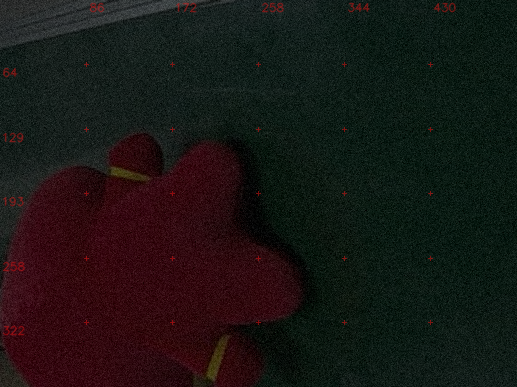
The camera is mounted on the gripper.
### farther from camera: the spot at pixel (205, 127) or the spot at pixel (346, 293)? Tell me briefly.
The spot at pixel (205, 127) is the more distant one.

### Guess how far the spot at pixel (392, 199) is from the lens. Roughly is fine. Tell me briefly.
Approximately 32 cm.

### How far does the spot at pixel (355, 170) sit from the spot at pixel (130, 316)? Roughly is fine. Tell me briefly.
roughly 14 cm

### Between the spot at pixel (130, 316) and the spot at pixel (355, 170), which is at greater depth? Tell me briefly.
The spot at pixel (130, 316) sits farther back.

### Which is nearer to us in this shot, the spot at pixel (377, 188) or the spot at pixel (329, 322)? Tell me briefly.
the spot at pixel (377, 188)

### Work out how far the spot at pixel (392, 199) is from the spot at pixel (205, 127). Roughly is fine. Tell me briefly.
13 cm or so.

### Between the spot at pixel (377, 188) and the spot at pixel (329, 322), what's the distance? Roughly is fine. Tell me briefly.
8 cm

